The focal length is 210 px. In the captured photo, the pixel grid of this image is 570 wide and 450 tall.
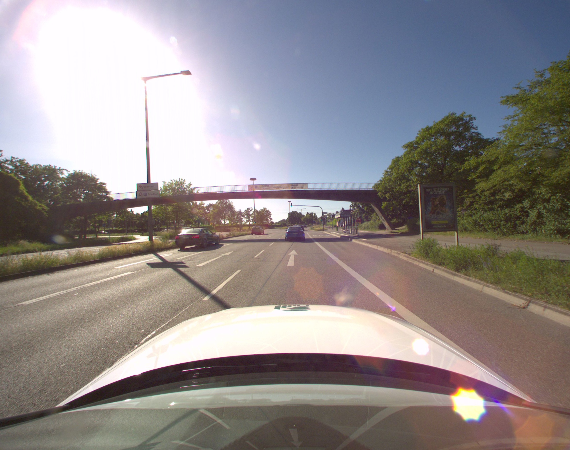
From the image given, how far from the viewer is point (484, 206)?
47.8ft

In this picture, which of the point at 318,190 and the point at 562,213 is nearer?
the point at 562,213

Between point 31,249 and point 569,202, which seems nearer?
point 569,202

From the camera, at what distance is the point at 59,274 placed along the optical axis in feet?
26.5

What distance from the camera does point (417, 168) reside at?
17.9 metres

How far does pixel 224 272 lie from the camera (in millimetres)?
7430

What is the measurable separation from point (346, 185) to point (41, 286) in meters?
27.2

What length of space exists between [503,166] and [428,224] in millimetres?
7507

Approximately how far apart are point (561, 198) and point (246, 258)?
15352mm

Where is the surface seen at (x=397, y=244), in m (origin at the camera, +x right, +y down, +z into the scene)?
(6.35, 1.22, 12.52)

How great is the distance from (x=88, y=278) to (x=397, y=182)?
24339mm

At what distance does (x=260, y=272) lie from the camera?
7.13 meters

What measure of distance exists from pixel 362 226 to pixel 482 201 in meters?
25.9

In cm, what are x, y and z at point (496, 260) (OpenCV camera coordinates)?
(588, 102, 604)

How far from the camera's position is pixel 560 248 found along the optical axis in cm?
824

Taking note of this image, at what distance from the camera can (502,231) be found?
513 inches

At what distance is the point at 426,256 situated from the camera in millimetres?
7158

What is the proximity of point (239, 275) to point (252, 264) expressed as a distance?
1.92m

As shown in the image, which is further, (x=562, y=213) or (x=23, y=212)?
(x=23, y=212)

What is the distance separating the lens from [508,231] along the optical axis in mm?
12720

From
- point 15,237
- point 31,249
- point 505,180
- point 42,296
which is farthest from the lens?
point 15,237

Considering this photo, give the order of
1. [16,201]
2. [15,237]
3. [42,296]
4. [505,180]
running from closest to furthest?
1. [42,296]
2. [505,180]
3. [16,201]
4. [15,237]

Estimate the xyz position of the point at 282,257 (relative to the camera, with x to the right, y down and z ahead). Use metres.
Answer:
(-0.30, 1.61, 10.44)
